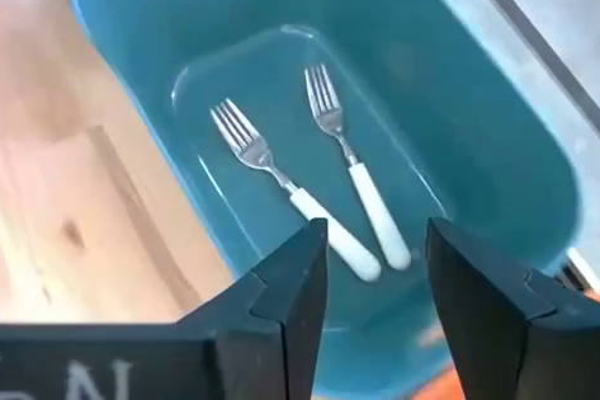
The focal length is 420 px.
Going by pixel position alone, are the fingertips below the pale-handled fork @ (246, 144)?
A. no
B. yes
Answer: B
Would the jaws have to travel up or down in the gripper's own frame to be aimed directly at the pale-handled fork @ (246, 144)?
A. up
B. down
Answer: B
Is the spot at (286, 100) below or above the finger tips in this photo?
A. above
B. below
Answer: A
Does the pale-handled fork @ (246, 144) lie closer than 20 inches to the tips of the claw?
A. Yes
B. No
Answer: A
